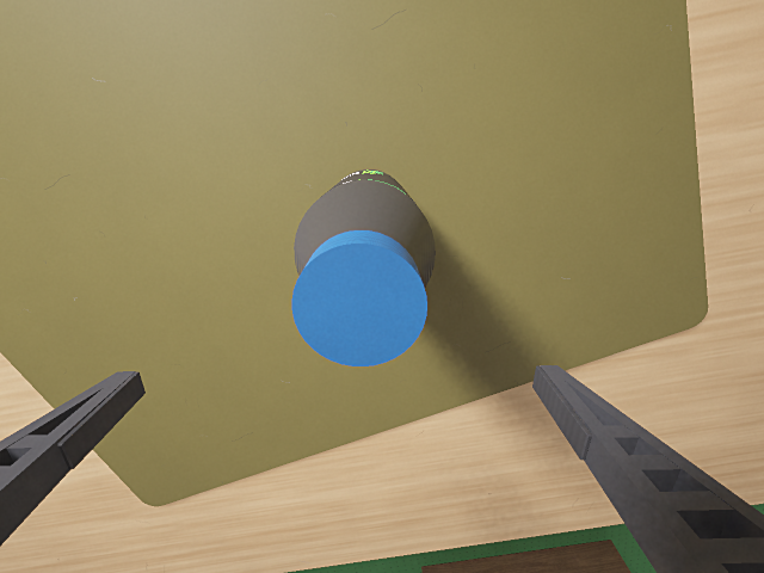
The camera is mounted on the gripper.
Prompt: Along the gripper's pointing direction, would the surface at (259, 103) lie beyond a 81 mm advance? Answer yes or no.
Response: Yes.

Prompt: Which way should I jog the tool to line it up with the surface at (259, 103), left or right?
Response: It's left for the surface at (259, 103).

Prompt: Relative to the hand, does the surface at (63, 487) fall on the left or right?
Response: From what I can see, left.

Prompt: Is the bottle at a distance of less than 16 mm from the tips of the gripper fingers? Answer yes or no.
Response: No.

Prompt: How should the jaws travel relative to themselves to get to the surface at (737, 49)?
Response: About 199 mm to the right, 104 mm up and 136 mm forward.

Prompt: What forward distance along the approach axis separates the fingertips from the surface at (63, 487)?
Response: The surface at (63, 487): 132 mm.

